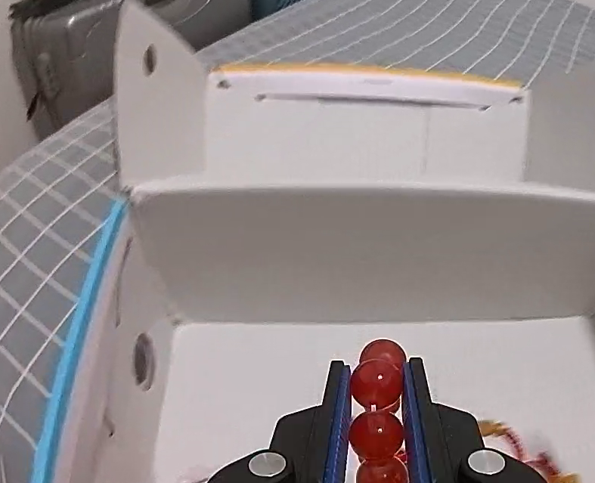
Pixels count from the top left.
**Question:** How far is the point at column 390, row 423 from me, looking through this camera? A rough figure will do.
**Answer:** 4 in

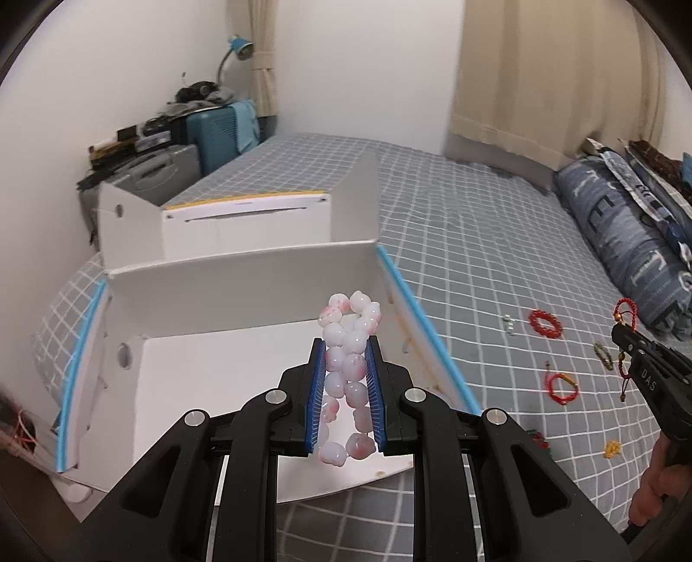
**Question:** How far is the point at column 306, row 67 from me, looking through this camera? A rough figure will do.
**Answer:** 37 in

